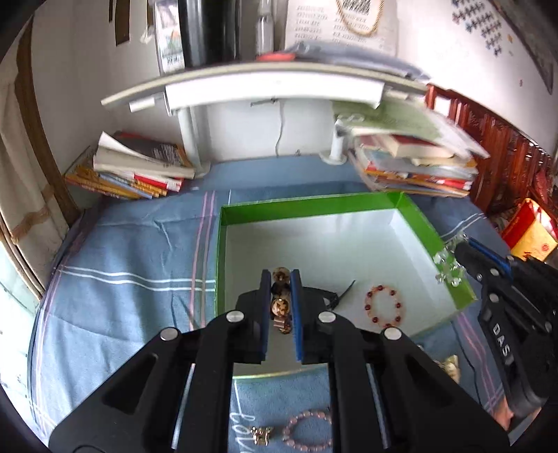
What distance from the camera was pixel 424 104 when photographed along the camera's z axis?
18.91 inches

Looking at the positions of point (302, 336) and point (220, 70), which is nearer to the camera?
point (302, 336)

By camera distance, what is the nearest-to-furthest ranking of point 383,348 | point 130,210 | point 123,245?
point 383,348
point 123,245
point 130,210

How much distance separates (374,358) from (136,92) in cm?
30.1

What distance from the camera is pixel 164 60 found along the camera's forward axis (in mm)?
234

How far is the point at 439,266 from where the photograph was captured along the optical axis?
0.732 ft

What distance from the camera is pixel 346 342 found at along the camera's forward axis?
0.07 metres

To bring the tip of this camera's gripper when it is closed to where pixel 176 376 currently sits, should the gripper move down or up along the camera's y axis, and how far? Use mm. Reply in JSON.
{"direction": "down", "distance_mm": 17}

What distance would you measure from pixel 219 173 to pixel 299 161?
0.650 ft

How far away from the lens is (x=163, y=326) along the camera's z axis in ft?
0.72

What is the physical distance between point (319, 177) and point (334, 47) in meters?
0.29

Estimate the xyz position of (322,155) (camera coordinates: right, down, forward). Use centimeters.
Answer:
(11.2, -17.1, 53.0)

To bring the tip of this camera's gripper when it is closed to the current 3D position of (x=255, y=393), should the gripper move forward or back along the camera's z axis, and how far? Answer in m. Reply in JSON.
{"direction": "forward", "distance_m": 0.038}

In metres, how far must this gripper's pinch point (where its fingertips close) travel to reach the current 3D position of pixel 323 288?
0.15

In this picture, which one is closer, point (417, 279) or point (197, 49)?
point (197, 49)

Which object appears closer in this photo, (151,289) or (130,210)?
(151,289)

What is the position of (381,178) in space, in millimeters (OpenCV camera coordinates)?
(214, -90, 404)

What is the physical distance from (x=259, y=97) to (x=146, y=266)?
285 millimetres

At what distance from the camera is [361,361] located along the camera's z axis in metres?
0.05

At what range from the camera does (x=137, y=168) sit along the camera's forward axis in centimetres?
33.1

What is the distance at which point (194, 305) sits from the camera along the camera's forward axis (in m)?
0.24

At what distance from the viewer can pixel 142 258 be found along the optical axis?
29.2 centimetres

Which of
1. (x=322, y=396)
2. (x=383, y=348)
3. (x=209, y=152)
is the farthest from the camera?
(x=209, y=152)

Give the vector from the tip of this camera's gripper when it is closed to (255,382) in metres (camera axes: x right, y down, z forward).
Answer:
(-0.024, 0.134, 0.048)

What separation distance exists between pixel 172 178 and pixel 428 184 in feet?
1.78

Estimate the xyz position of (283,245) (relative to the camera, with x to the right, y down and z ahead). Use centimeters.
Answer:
(0.7, 3.5, 31.3)

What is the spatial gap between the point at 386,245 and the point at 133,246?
0.42 metres
